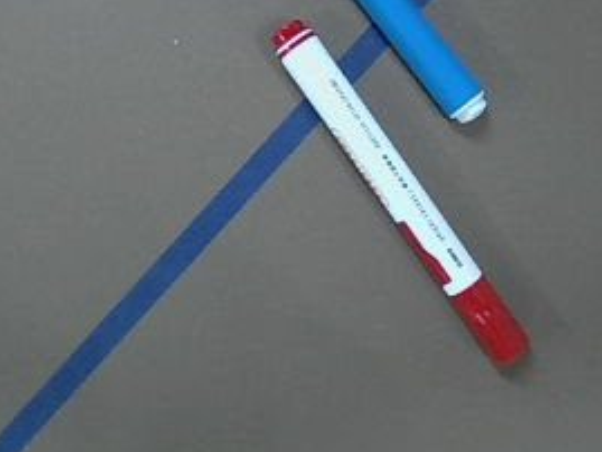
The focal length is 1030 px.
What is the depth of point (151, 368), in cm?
37.8
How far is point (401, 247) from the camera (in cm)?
37.8
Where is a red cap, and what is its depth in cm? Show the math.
Position in the image: (477, 303)
Endpoints: (468, 289), (517, 358)
Span in pixels = sqrt((517 - 468)^2 + (358 - 289)^2) = 85 px
Physical span ≈ 3.1 cm
Depth = focal length * physical span / span in pixels = 1030 * 3.1 / 85 = 37.6 cm
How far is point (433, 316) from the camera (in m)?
0.38
